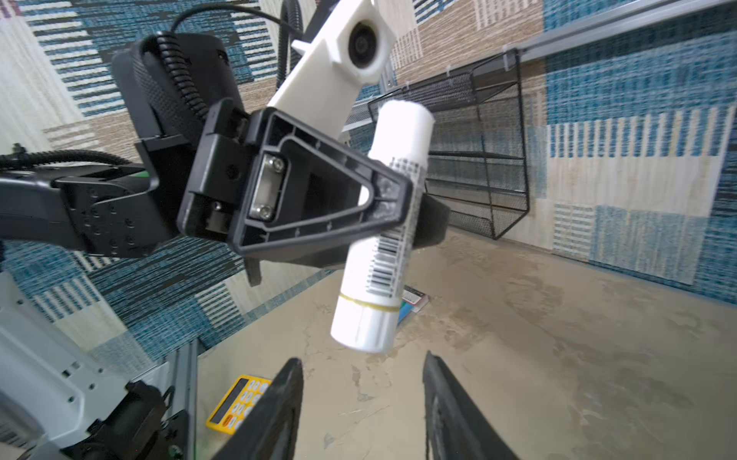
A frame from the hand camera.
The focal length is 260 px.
Query: Does the surface at (293, 279) appear closer to the camera than the surface at (315, 424) in this picture? Answer in JSON.
Result: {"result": false}
Query: Please identify which of the surface at (645, 342) and the stick at (379, 259) is nearest the camera. Answer in JSON.
Result: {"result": "stick at (379, 259)"}
Query: How far back from the lens is the surface at (233, 393) (centimetres)? Answer in JSON.
Result: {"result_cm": 45.4}
Query: Compute the depth of the surface at (303, 201) in camera coordinates. Measure in centimetres. Answer in JSON.
Result: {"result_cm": 12.7}
Query: How far from the camera would you say the surface at (182, 140) is (centimetres)? Answer in JSON.
Result: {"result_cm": 17.3}
Query: How far is the surface at (594, 14) from me, looking through this camera (centimetres)? Answer in JSON.
Result: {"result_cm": 38.2}
